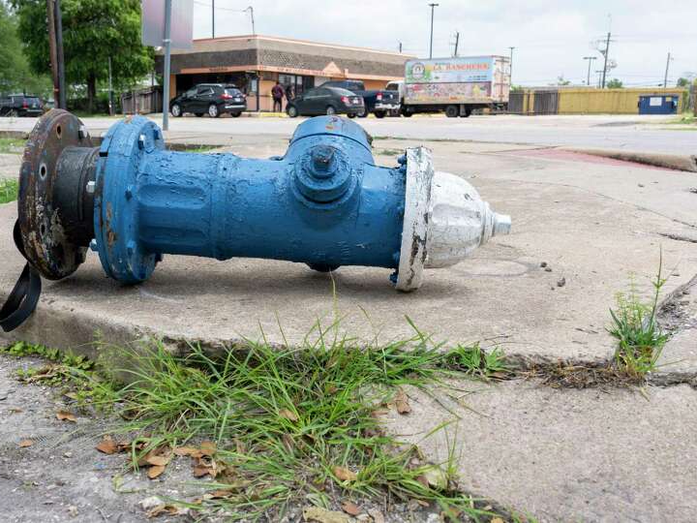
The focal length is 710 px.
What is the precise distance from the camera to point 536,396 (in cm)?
168

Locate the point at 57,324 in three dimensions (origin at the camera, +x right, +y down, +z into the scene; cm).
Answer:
(-86, 19, 213)

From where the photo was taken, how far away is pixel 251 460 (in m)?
1.52

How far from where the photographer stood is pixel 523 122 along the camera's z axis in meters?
22.2

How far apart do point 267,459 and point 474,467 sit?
0.43m

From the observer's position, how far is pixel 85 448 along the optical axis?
5.45ft

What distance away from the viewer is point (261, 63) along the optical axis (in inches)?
1585

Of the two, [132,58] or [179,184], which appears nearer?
[179,184]

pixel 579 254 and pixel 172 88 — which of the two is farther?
pixel 172 88

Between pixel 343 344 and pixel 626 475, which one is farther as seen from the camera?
pixel 343 344

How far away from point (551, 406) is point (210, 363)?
86 centimetres

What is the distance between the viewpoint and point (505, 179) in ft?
16.3

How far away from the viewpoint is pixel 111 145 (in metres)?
2.08

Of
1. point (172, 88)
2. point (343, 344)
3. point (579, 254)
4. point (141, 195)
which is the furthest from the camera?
point (172, 88)

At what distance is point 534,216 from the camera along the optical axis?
369 cm

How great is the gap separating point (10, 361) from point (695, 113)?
76.3ft

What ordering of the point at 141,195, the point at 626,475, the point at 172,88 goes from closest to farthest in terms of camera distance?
the point at 626,475 → the point at 141,195 → the point at 172,88

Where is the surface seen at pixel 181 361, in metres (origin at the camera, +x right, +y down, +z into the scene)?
(-0.44, 0.26, 1.87)

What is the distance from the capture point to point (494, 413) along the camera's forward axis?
5.31ft

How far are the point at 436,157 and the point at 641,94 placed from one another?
42.2 m

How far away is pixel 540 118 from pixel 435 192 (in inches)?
1089

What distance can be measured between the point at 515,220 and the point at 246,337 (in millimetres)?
2105

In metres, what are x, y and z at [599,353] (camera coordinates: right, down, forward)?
(0.64, 0.23, 1.79)
